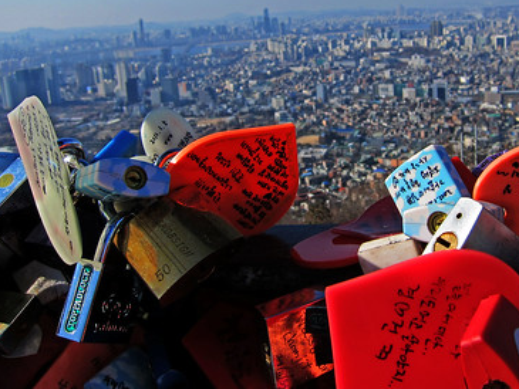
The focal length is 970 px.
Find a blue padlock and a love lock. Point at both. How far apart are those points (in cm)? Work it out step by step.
Blue padlock: at (121, 179), depth ≈ 47.4 cm
Love lock: at (98, 300), depth ≈ 47.2 cm
Difference across the image ≈ 6.0 cm
Depth difference = 47.4 - 47.2 = 0.2 cm
Straight-line distance = sqrt(difference across the image^2 + depth difference^2) = sqrt(6.0^2 + 0.2^2) = 6.0 cm
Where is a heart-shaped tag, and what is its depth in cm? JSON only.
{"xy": [47, 176], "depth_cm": 48.1}
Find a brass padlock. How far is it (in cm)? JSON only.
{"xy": [174, 246], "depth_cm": 48.2}
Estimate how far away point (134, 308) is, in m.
0.50
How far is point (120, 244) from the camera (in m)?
0.48
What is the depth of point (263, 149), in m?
0.53
